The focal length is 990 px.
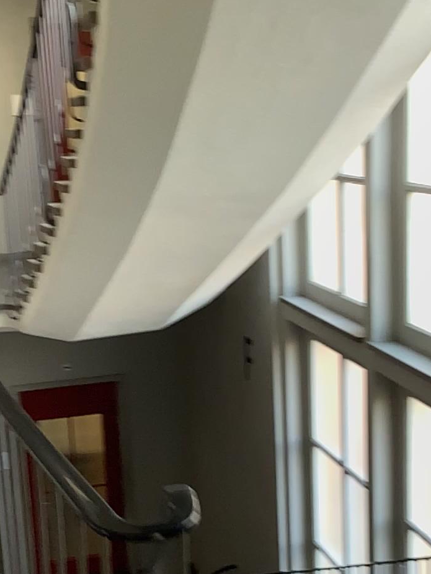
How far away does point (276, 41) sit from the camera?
407cm

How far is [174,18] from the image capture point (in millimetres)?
3856

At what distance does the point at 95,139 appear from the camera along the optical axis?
4.72 meters

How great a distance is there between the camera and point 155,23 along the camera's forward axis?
390cm

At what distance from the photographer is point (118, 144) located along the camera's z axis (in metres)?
4.71
